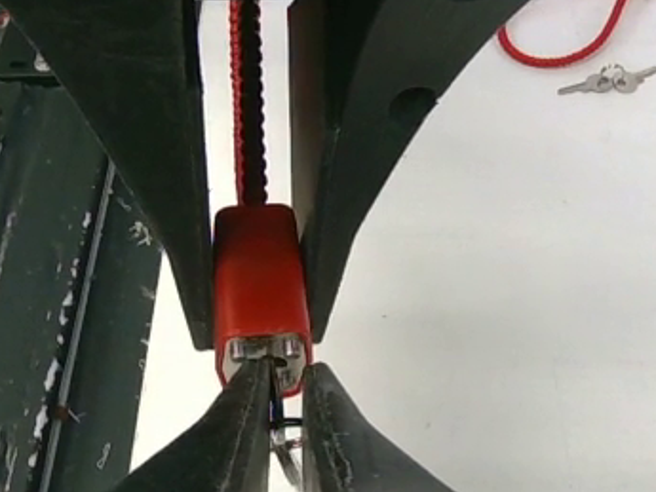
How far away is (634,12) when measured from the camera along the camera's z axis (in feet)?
1.598

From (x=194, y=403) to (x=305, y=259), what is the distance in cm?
20.8

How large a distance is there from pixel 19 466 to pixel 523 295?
25.1 cm

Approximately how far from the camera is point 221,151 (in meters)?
0.426

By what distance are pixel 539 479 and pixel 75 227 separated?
26.5cm

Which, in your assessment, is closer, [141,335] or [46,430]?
[46,430]

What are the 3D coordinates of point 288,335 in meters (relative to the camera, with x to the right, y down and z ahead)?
(-0.008, 0.017, 0.141)

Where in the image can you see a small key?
(282, 426)

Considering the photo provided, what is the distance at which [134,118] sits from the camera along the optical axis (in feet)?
0.365

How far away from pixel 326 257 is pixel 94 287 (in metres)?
0.268

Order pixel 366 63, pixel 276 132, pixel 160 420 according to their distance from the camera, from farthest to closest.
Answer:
pixel 276 132, pixel 160 420, pixel 366 63

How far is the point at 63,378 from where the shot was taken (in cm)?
35.5

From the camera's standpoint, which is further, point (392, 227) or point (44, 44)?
point (392, 227)

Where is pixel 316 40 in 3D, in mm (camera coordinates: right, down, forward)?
(-2, -36, 134)

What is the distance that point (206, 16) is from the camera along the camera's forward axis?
0.494m

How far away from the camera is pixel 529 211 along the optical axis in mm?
400

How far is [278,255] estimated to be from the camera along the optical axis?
0.148 metres

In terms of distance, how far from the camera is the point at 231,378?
131mm
